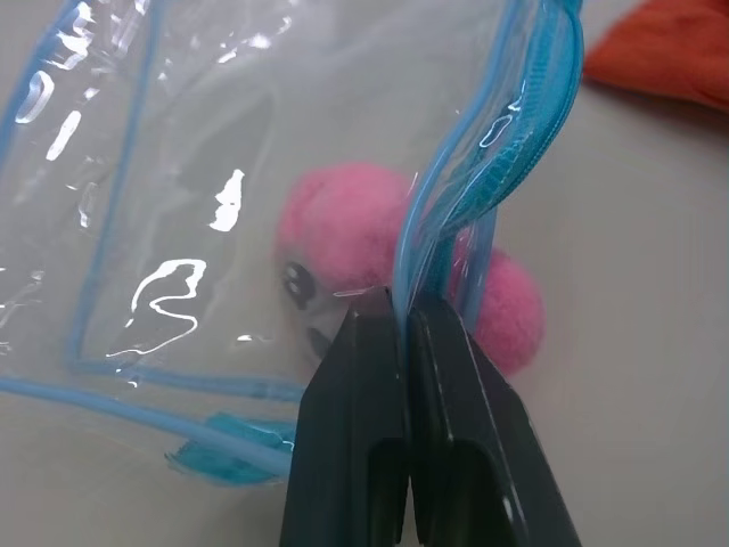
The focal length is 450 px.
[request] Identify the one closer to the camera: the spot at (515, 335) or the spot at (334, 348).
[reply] The spot at (334, 348)
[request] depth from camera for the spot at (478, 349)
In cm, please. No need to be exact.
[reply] 7 cm
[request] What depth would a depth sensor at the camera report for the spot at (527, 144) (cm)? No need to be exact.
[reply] 8 cm
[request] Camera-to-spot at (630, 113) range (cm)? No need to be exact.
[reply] 20 cm
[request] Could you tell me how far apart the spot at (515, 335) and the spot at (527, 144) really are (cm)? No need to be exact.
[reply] 6 cm
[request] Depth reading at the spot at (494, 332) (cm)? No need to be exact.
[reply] 13 cm
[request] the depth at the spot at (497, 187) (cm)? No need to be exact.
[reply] 8 cm
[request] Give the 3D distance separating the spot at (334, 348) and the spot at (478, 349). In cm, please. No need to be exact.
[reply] 2 cm
